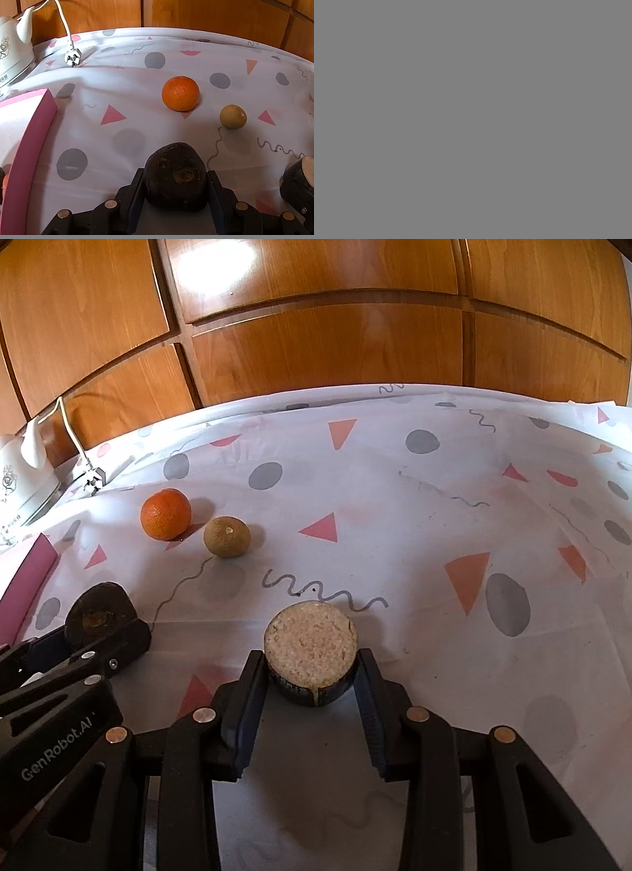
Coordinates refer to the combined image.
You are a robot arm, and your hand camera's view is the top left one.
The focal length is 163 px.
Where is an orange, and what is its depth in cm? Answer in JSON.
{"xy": [180, 93], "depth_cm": 15.9}
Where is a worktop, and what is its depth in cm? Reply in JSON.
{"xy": [283, 105], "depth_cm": 20.7}
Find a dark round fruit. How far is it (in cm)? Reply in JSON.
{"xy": [175, 174], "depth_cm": 9.8}
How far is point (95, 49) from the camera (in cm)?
29.3
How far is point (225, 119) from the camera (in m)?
0.16
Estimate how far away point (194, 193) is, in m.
0.10
